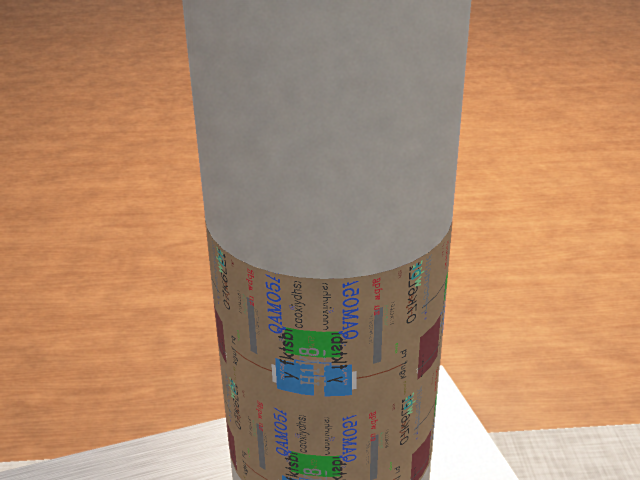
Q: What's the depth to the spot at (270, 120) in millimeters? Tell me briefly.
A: Around 233 millimeters.
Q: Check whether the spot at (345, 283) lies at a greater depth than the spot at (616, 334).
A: no
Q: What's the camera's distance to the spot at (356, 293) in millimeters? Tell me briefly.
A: Around 263 millimeters.
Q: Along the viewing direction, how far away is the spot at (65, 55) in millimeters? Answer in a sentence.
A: It's about 3212 millimeters away.
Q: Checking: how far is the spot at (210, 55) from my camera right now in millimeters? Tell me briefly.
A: About 235 millimeters from the camera.
